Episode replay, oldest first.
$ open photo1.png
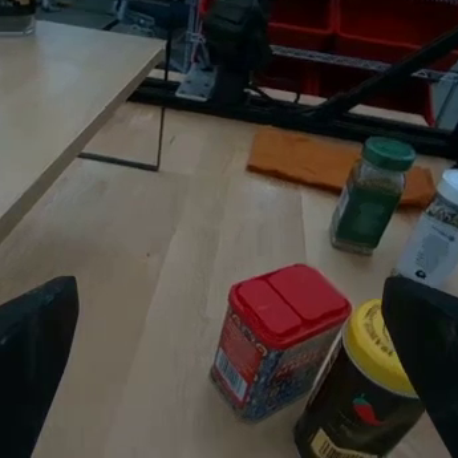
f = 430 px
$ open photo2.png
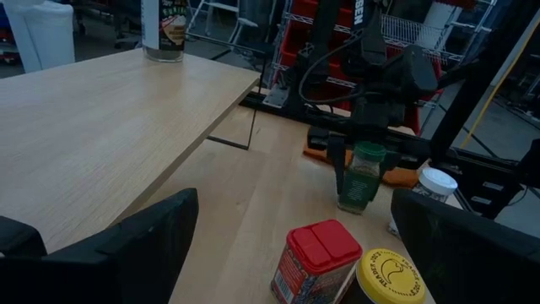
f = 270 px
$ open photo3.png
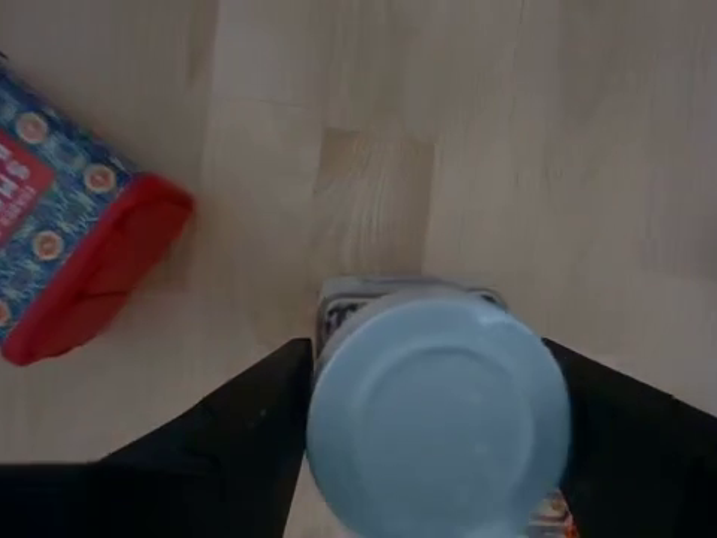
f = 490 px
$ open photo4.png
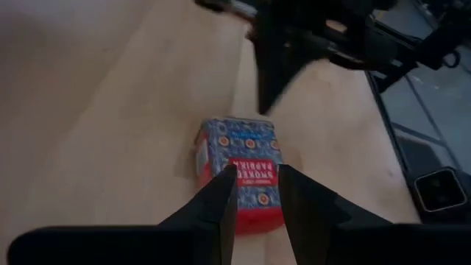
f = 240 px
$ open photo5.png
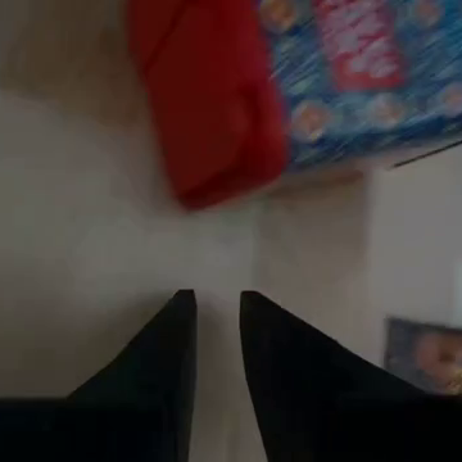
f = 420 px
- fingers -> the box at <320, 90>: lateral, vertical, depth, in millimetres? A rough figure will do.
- 17 mm right, 54 mm up and 9 mm back from the fingertips.
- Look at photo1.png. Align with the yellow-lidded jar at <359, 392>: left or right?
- My answer: right.
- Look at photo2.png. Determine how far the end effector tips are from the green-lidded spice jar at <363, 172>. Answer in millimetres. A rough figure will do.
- approx 312 mm
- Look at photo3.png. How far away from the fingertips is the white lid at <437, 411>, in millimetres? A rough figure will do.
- About 31 mm from the white lid at <437, 411>.
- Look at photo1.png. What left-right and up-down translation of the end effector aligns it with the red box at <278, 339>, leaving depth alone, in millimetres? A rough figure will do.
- Approximately 34 mm right and 79 mm down.
